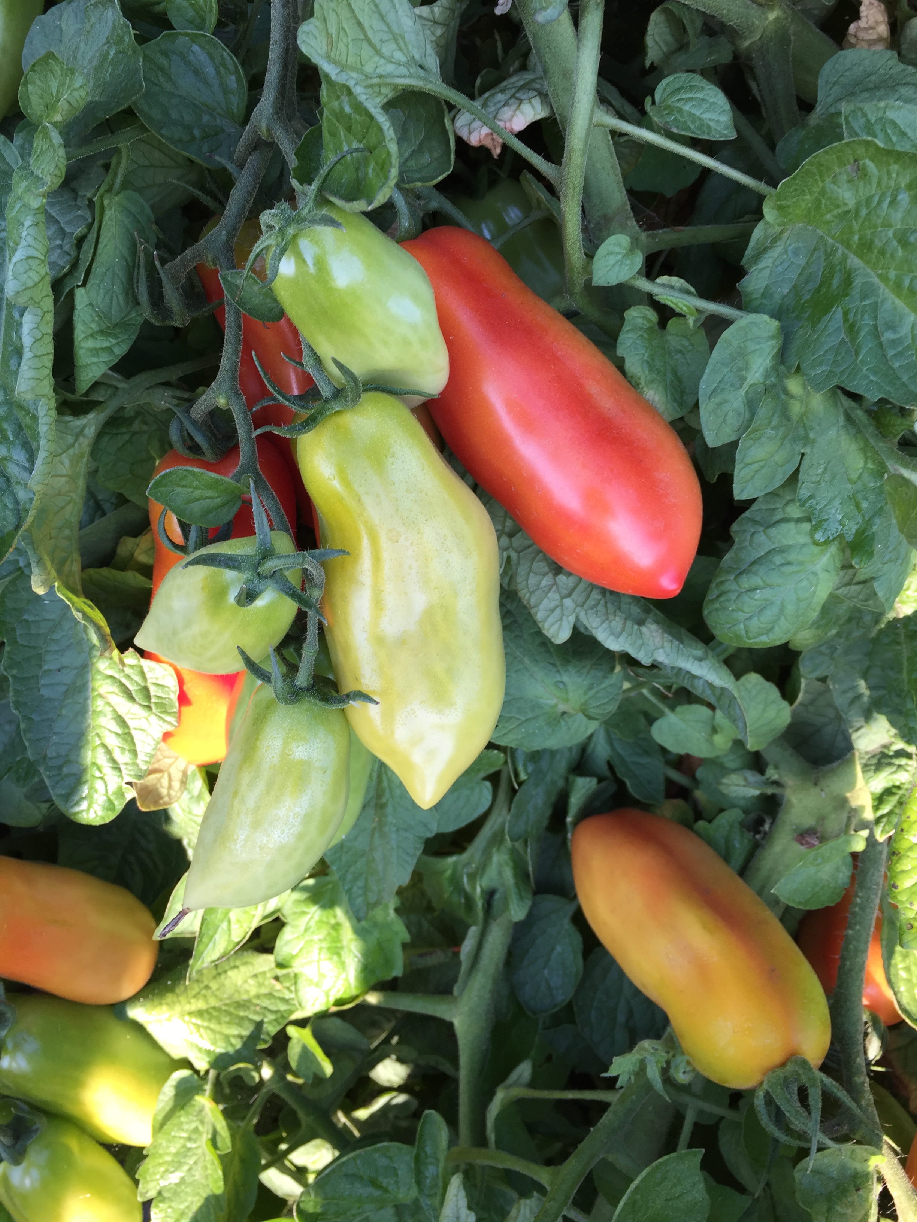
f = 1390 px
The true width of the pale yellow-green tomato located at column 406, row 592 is 41 mm.
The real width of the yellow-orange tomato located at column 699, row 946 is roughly 44 mm.
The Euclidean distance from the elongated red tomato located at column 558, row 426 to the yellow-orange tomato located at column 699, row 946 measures 170 mm.
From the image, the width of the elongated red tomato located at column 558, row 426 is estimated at 43 mm.
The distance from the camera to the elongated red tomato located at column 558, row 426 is 338 mm.
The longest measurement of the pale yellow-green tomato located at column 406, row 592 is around 94 mm.
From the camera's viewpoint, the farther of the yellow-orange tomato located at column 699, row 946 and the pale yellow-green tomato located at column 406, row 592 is the yellow-orange tomato.
